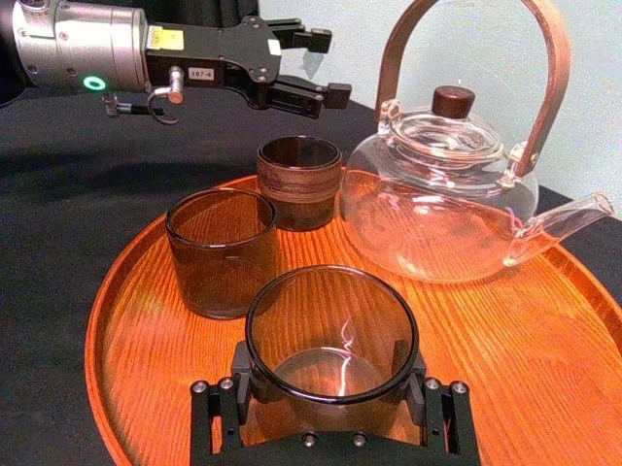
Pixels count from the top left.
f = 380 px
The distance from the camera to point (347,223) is 30cm.
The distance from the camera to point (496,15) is 43cm.
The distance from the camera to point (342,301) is 19cm.
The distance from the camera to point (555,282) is 28cm.
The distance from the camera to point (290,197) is 31cm.
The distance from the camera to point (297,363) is 19cm.
